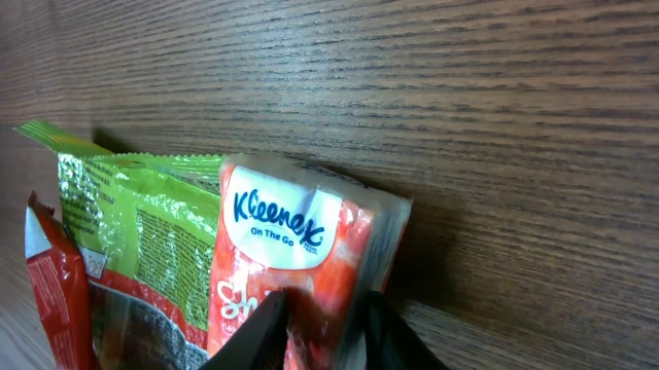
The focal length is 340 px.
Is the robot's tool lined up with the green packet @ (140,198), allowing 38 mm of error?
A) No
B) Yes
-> A
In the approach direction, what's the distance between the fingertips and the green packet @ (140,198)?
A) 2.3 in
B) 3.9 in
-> A
